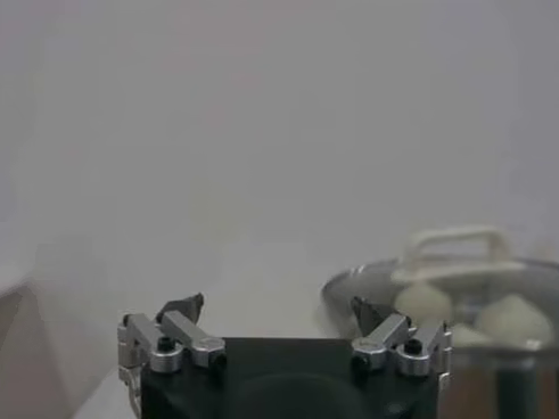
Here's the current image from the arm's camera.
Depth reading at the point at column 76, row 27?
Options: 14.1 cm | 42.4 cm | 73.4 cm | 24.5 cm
73.4 cm
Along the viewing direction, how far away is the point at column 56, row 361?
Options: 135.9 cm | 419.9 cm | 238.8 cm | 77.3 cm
77.3 cm
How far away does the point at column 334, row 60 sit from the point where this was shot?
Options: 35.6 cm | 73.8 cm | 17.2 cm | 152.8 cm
73.8 cm
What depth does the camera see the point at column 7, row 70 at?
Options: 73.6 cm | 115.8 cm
73.6 cm
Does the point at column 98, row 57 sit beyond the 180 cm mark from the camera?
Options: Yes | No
No
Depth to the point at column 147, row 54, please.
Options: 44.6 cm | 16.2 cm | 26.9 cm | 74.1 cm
74.1 cm
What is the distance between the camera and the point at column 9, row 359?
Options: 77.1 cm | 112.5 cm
77.1 cm
